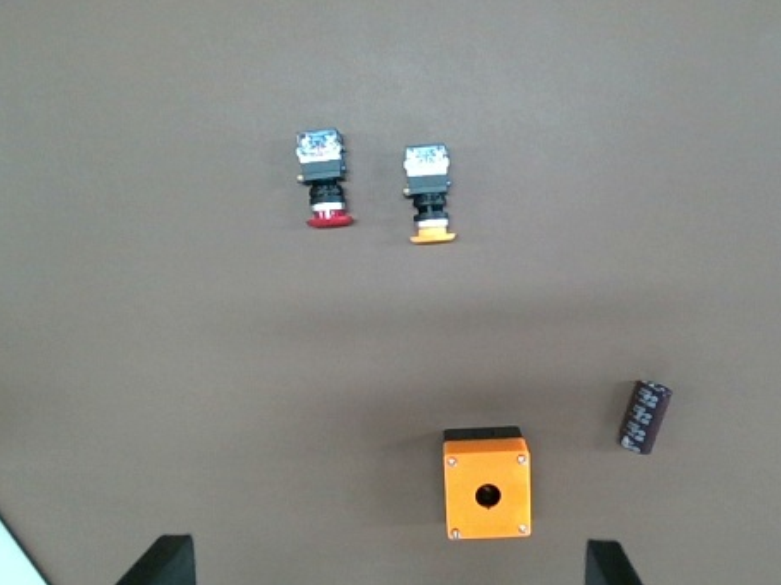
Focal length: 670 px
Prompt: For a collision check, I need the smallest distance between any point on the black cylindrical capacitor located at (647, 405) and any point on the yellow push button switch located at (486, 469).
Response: 92 millimeters

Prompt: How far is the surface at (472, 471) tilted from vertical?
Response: 86°

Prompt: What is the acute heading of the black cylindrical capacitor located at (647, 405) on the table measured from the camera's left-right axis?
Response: 75°

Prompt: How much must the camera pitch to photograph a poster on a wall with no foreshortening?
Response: 80°

